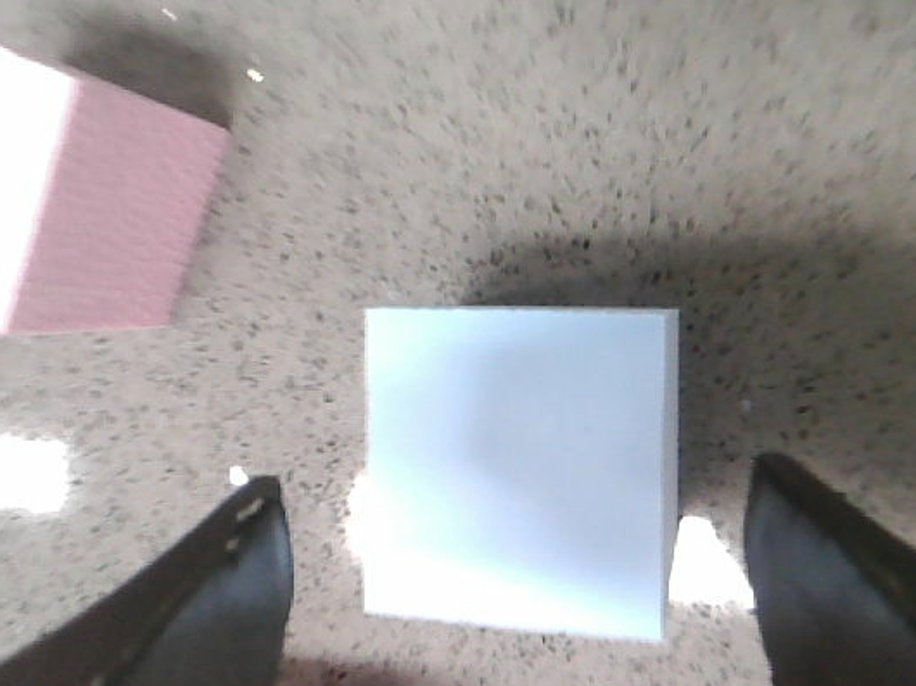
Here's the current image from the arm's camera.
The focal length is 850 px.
Side of the pink cube at (x=87, y=178) with respect to the end effector: left or right?

In the photo, the pink cube at (x=87, y=178) is found to the left of the gripper.

Robot, how far up or down in your own frame do you need to shift to line up with the pink cube at (x=87, y=178)?

To bring the jaws onto the pink cube at (x=87, y=178) vertically in the wrist view, the gripper should travel 2.8 cm up.

If the hand keeps moving straight where it points, how far until the fingertips are level with the pink cube at (x=87, y=178)?

The remaining forward travel before the fingers are even with the pink cube at (x=87, y=178) is 9.3 cm.

